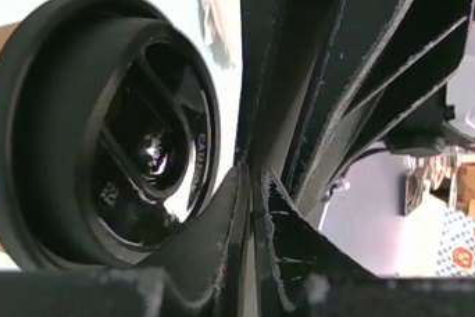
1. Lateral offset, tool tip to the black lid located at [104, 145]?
0.036 meters left.
